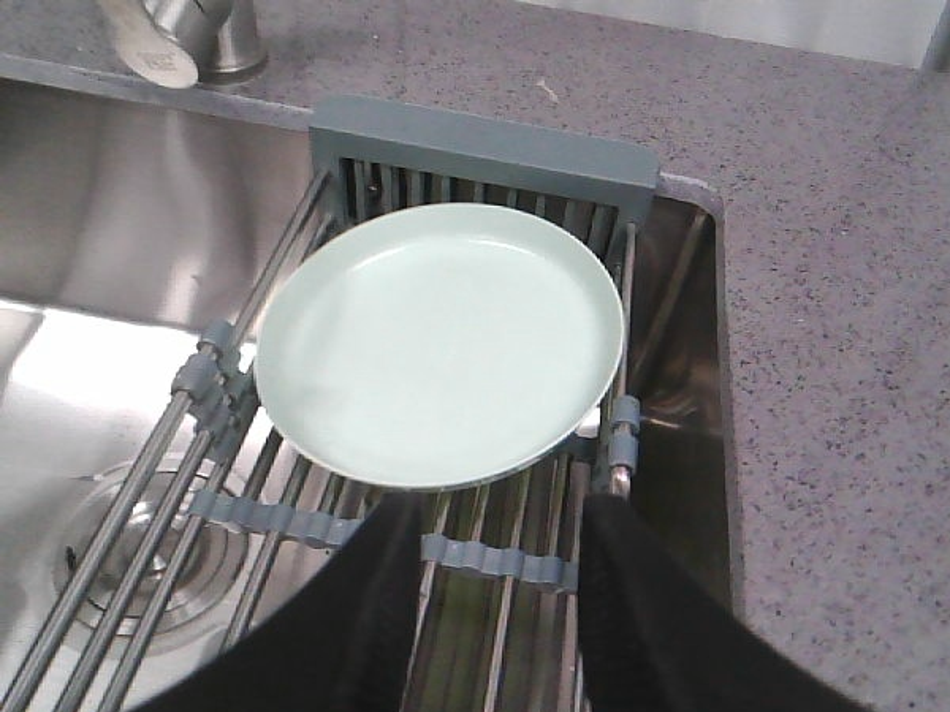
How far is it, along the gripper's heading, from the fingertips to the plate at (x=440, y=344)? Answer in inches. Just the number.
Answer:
11
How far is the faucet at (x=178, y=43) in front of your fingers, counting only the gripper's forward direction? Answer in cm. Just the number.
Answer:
32
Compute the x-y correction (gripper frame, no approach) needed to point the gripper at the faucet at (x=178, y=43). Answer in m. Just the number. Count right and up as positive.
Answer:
(-0.16, 0.07)
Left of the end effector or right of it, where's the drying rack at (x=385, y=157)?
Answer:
left
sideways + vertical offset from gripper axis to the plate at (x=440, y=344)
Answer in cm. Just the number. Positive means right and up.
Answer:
(-3, -7)
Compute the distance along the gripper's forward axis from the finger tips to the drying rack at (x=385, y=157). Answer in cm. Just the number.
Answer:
35
